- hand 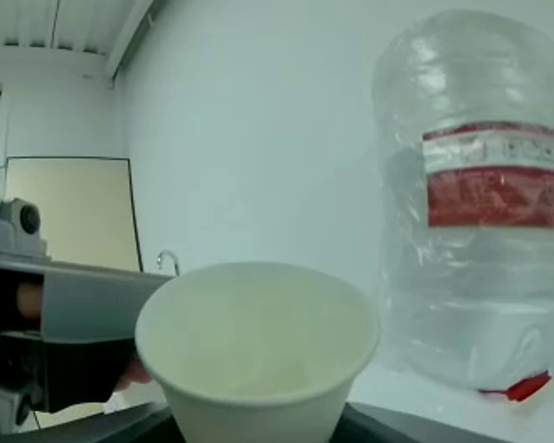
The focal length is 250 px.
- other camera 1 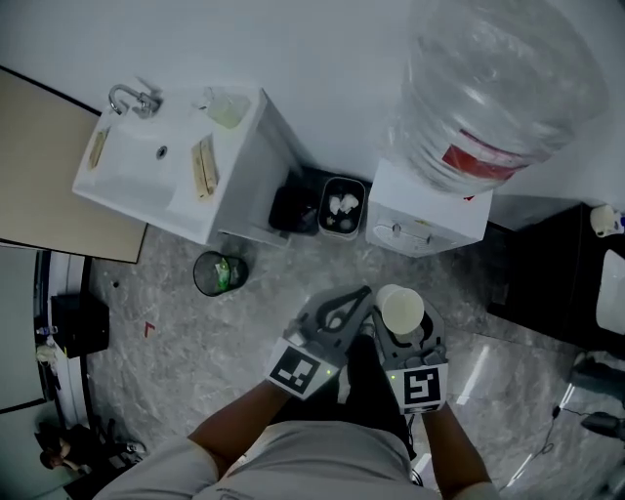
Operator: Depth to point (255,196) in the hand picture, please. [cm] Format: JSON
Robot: {"result_cm": 82.5}
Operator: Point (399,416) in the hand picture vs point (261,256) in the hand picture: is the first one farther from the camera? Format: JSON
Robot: {"result": false}
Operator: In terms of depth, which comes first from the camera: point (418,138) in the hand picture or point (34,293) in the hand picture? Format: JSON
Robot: {"result": "point (34,293) in the hand picture"}
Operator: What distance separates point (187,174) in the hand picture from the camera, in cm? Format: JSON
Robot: {"result_cm": 117.3}
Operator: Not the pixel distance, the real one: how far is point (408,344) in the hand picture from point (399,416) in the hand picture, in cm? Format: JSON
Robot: {"result_cm": 25.3}
